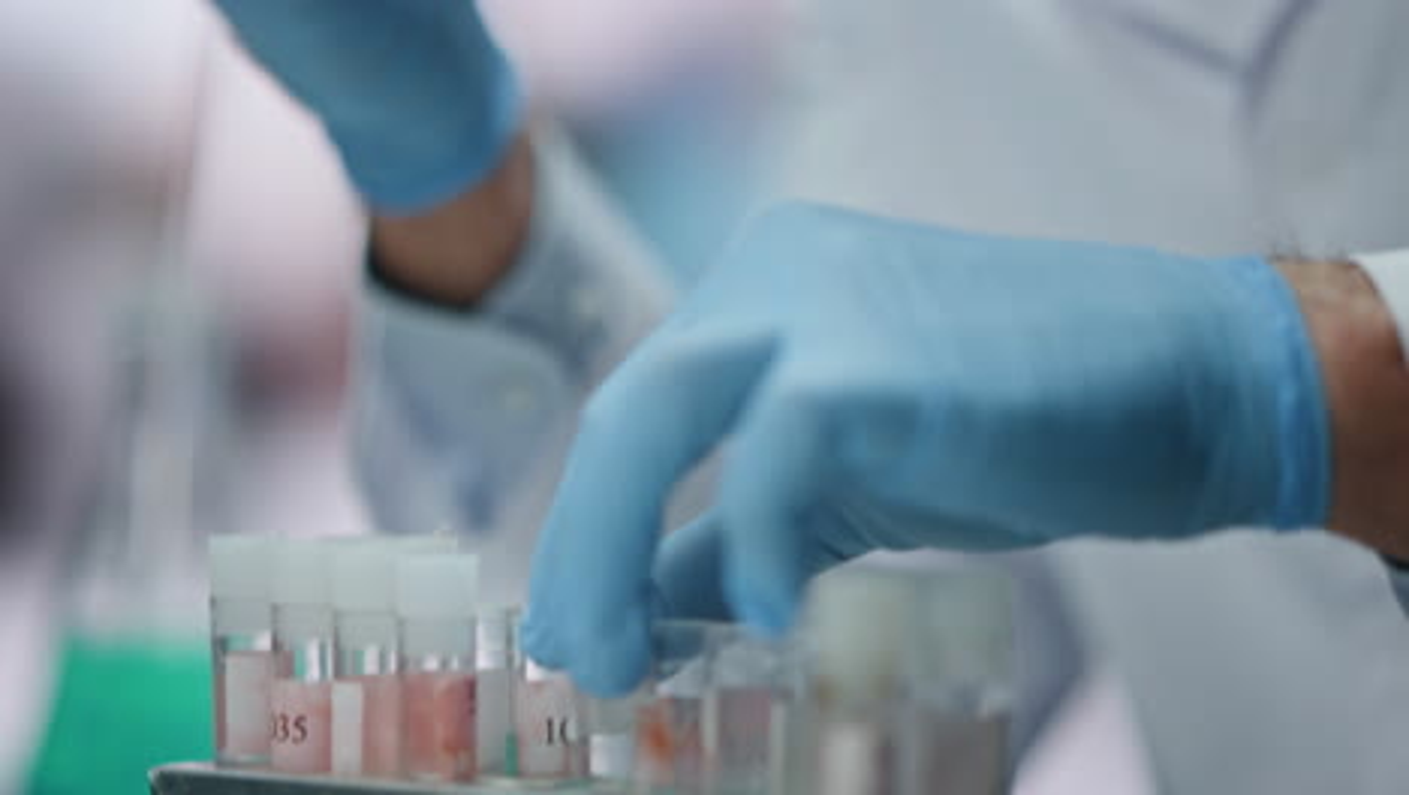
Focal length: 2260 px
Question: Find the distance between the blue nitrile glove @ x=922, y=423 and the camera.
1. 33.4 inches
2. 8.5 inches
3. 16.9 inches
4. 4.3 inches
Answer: 3

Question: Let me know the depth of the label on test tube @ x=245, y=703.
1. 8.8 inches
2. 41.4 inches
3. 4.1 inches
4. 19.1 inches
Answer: 4

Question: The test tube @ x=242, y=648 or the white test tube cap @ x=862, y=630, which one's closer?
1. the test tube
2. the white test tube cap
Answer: 2

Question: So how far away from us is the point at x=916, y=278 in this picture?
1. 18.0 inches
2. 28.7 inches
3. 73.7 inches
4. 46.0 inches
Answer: 1

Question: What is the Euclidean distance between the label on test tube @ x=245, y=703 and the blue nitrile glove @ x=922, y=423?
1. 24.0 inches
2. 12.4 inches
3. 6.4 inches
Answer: 3

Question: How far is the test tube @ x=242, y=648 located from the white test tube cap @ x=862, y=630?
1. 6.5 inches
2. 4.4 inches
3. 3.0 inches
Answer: 1

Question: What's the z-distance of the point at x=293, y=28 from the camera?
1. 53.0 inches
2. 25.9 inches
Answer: 2

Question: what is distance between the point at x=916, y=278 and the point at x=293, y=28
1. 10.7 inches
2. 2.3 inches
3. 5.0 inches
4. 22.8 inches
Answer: 1

